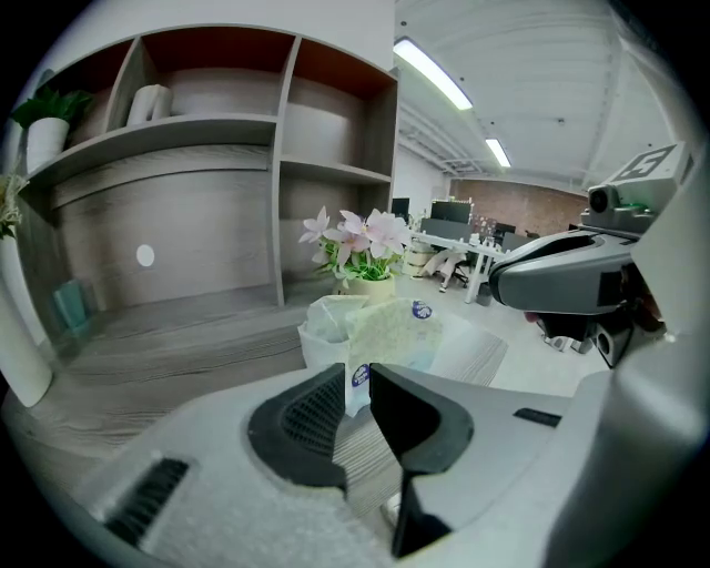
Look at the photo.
Q: What's the depth of pixel [338, 267] in this frame, in cm? Reply in plain English.
A: The image puts pixel [338, 267] at a depth of 24.2 centimeters.
Q: Estimate how far from the lens the shelf @ [279, 168] is. Report lengths in cm. Reply in plain English.
A: From the lens, the shelf @ [279, 168] is about 22.4 centimeters away.
Q: Depth reading at pixel [256, 178], in cm? Reply in plain English.
A: The camera is separated from pixel [256, 178] by 30.2 centimeters.
Q: Which is further into the scene, pixel [230, 365] or pixel [243, 253]? Reply in plain English.
A: Measured from the camera, the farther of pixel [230, 365] and pixel [243, 253] is pixel [243, 253].
Q: Range to pixel [489, 310], in cm? Reply in plain English.
A: The estimated depth of pixel [489, 310] from the camera is 184.6 centimeters.
Q: For this image, determine the depth of pixel [445, 163]. Report lengths in cm. Reply in plain English.
A: From where the picture was taken, pixel [445, 163] is about 349.5 centimeters away.
